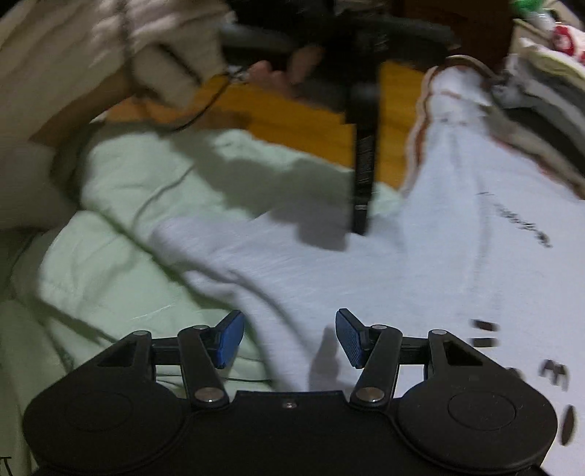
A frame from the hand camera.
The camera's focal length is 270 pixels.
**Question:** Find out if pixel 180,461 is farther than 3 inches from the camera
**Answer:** No.

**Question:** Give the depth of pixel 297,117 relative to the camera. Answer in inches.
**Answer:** About 17.8 inches.

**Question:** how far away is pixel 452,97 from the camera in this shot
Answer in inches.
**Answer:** About 20.5 inches.

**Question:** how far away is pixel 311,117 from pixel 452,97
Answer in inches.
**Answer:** About 16.8 inches.

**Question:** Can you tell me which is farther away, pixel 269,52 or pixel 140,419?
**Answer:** Pixel 269,52.

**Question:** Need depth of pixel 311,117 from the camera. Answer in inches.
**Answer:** About 17.6 inches.

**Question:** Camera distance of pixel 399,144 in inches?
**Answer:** About 15.0 inches.

